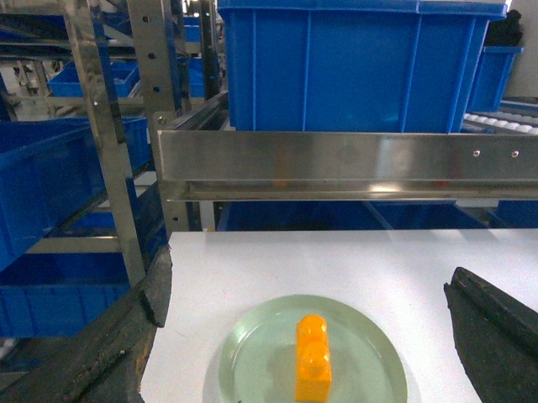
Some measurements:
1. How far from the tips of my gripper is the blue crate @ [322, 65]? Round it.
Roughly 38 cm.
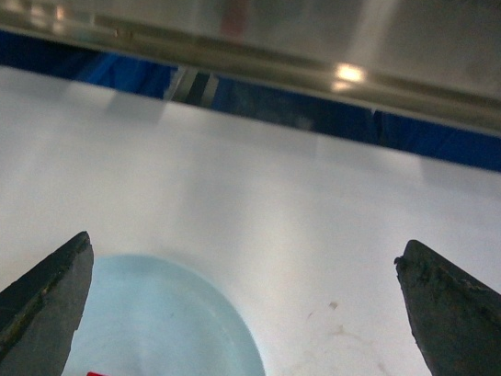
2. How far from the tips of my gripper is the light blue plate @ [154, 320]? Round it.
Roughly 18 cm.
